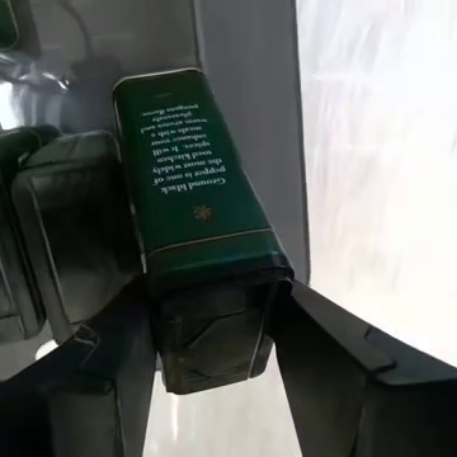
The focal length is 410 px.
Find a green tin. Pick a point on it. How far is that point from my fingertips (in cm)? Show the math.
Where the fingertips would meet: at (222, 298), depth ≈ 10.9 cm
Green tin: at (216, 262), depth ≈ 8.6 cm
Forward = object depth − fingertip depth = 8.6 − 10.9 = -2.3 cm
Right of the fingertips ≈ -0.3 cm
Down from the fingertips ≈ -1.1 cm
Total distance = √(forward² + right² + down²) = √((-2.3)² + (-0.3)² + (-1.1)²) = 2.6 cm
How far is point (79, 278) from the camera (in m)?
0.118
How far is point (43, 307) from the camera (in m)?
0.124
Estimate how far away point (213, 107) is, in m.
0.116
